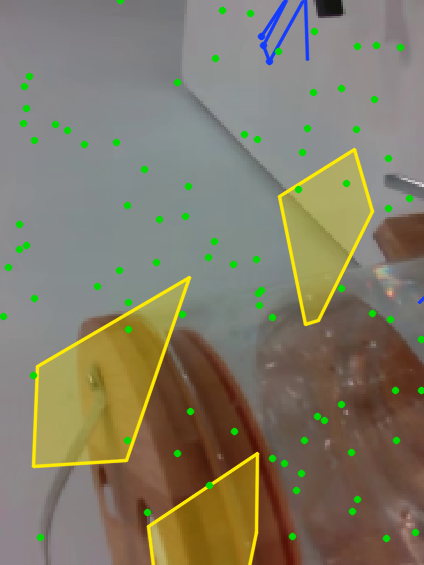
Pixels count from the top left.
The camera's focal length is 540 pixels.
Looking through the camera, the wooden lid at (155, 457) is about 14.9 cm away.
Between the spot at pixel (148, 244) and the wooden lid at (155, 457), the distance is 39.7 cm.
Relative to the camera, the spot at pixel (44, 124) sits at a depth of 68.1 cm.
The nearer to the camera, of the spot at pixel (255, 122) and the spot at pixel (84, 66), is the spot at pixel (255, 122).
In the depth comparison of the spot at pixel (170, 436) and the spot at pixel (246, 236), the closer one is the spot at pixel (170, 436).
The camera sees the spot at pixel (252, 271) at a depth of 52.4 cm.
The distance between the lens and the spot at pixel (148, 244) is 53.3 cm.
